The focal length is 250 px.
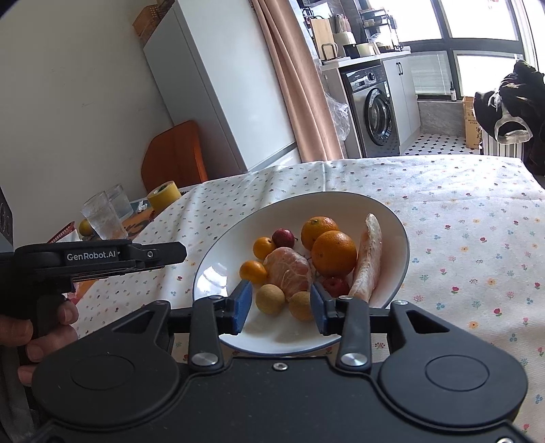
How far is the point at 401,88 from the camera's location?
1848 mm

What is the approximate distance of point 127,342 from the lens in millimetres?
57

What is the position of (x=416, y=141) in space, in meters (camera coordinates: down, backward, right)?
(-0.824, -2.150, 1.346)

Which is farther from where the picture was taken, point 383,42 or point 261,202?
point 383,42

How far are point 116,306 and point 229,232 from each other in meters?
0.21

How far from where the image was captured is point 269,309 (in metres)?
0.21

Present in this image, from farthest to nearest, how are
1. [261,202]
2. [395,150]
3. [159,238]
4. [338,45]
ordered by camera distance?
[395,150], [338,45], [159,238], [261,202]

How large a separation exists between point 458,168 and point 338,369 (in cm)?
39.2

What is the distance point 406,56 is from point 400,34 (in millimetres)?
306

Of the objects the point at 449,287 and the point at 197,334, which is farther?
the point at 449,287

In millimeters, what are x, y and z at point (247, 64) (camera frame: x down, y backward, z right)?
(-703, -950, -144)

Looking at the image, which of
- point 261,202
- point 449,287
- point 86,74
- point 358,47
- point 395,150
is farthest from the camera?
point 395,150

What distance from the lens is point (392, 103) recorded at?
5.802ft

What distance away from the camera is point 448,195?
0.901 feet

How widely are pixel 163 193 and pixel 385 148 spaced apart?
170.5 centimetres

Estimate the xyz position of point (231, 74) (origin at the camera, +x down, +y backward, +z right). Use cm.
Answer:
(-62.6, -91.3, -20.3)

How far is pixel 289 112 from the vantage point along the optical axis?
1.14 m

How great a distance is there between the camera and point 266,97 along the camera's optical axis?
1.06m

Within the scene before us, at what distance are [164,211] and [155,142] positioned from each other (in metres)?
0.92

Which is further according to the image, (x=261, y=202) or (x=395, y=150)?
(x=395, y=150)

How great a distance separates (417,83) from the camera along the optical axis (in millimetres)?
2089

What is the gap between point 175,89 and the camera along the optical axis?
1.06 m

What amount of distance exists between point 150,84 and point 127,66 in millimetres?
191
